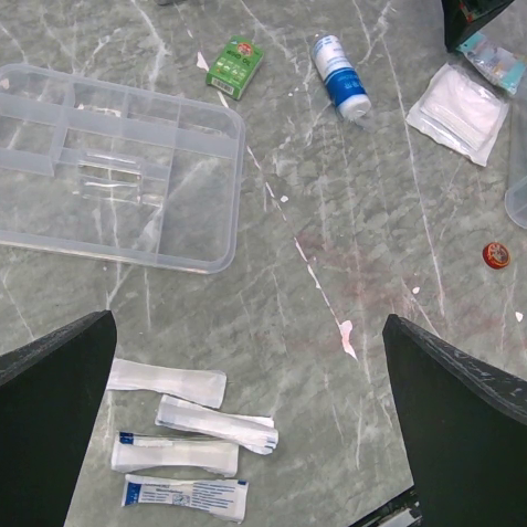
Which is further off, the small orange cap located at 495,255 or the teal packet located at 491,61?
The teal packet, I'd say.
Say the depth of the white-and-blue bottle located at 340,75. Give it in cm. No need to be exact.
Maybe 46 cm.
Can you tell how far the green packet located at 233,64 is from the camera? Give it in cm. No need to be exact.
The green packet located at 233,64 sits about 45 cm away.
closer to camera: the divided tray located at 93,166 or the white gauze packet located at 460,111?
Pretty sure it's the divided tray.
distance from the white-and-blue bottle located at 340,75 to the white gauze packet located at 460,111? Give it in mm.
That's roughly 143 mm.
